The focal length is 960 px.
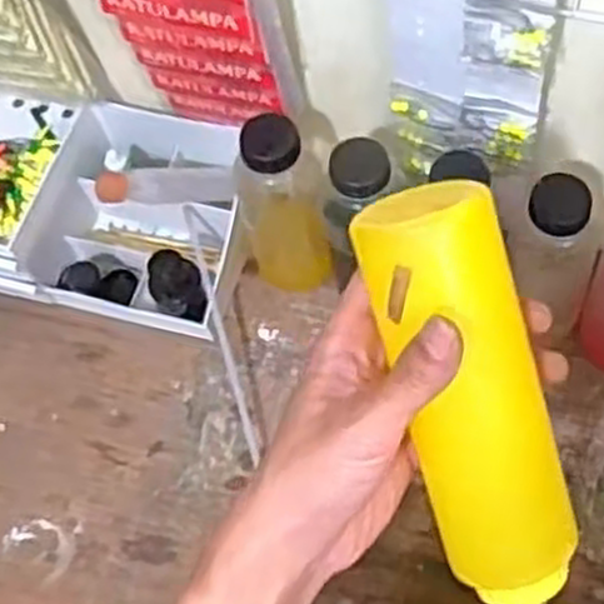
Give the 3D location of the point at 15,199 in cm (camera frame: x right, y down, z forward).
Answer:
(-21.8, -8.1, 77.4)

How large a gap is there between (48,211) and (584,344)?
43.2cm

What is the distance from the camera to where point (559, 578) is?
17.25 inches

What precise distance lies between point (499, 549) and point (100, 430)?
16.67 inches

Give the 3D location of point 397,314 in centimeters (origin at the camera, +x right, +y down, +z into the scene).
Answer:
(3.8, 0.5, 38.5)

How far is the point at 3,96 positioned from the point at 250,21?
0.304 meters

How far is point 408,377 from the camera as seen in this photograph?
0.374 m

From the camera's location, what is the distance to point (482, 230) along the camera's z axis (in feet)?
1.285

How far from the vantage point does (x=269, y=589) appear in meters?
0.399

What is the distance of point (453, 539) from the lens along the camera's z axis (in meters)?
0.437

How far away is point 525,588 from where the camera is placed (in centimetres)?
43.9

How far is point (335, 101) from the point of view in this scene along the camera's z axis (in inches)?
27.86

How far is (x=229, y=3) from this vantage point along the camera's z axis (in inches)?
22.42

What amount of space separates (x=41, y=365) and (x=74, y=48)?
0.844ft

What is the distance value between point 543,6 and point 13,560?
0.549 meters

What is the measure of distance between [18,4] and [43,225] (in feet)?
0.623

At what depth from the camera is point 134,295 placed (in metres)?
0.816

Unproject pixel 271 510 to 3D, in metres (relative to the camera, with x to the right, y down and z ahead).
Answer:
(-0.011, 0.082, 0.395)
